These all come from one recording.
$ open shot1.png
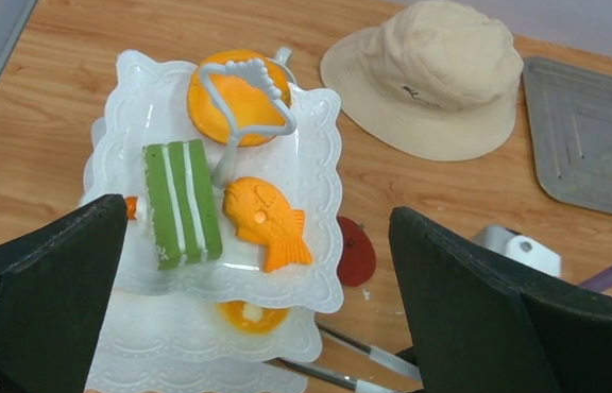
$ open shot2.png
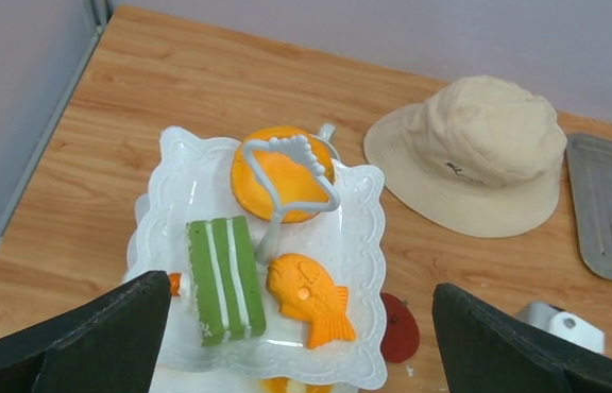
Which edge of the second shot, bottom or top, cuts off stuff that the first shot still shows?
bottom

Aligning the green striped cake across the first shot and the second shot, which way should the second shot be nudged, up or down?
up

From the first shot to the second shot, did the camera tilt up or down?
up

